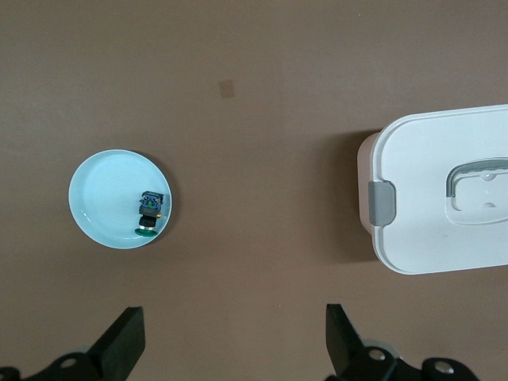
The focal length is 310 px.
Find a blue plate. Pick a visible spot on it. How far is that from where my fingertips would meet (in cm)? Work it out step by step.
Where the fingertips would meet: pixel (237, 310), depth ≈ 16.4 cm
Blue plate: pixel (108, 184), depth ≈ 56.7 cm
Ahead = object depth - fingertip depth = 56.7 - 16.4 = 40.3 cm
Right of the fingertips ≈ -26.4 cm
Down from the fingertips ≈ -8.0 cm
Total distance = √(ahead² + right² + down²) = √(40.3² + (-26.4)² + (-8.0)²) = 48.8 cm
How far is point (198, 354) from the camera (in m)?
0.64
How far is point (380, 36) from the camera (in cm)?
53.8
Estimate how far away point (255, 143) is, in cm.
56.4
